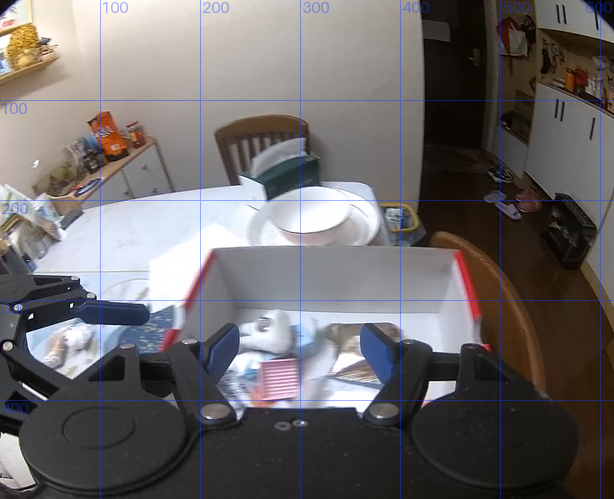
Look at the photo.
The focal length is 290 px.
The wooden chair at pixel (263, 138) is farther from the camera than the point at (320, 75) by 21.0 centimeters.
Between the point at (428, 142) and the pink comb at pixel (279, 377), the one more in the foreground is the pink comb at pixel (279, 377).
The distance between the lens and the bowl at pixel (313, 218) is 42.3 centimeters.
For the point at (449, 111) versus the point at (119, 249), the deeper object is the point at (449, 111).
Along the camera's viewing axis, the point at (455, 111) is 224.7 centimeters out.
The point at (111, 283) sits 47.5 centimeters from the camera.
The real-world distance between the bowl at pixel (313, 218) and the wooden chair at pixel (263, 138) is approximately 94.6 centimeters.
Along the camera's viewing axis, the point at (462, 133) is 239.4 centimeters out.
